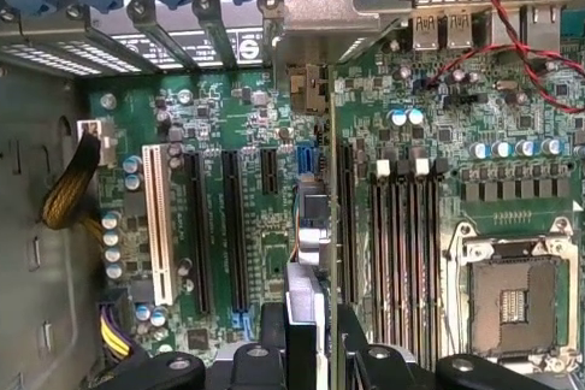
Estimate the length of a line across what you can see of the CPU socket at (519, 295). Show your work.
True span ≈ 8.0 cm
Endpoints: (441, 298), (578, 294)
Apparent span = √((578 - 441)² + (298 - 294)²) = 137 px
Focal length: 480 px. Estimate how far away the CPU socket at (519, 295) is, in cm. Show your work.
Depth = focal length × true span / apparent span = 480 × 8.0 / 137 = 28.0 cm
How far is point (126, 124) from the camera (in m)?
0.26
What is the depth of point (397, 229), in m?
0.26
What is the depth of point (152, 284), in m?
0.26
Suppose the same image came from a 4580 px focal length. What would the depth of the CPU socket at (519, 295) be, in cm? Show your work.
Depth = focal length × true span / apparent span = 4580 × 8.0 / 137 = 267.4 cm
